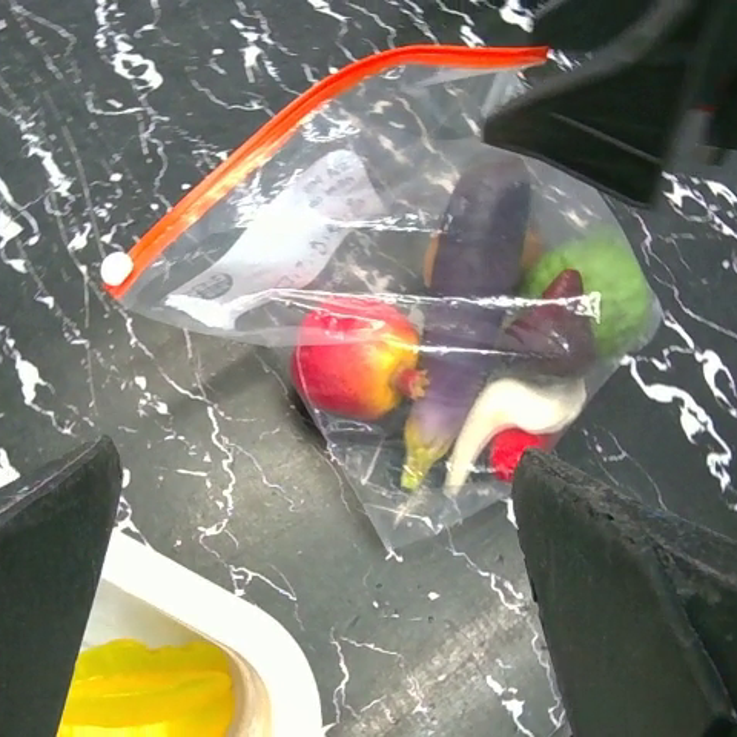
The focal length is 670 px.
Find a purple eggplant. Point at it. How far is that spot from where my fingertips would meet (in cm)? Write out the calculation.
Where the fingertips would meet: at (312, 458), depth ≈ 14.9 cm
Purple eggplant: at (475, 269), depth ≈ 37.3 cm
Forward = object depth − fingertip depth = 37.3 − 14.9 = 22.4 cm
Right of the fingertips ≈ 8.8 cm
Down from the fingertips ≈ -7.8 cm
Straight-line distance = √(forward² + right² + down²) = √(22.4² + 8.8² + (-7.8)²) = 25.3 cm
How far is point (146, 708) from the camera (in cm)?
29.5
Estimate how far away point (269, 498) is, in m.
0.393
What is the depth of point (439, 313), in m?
0.374
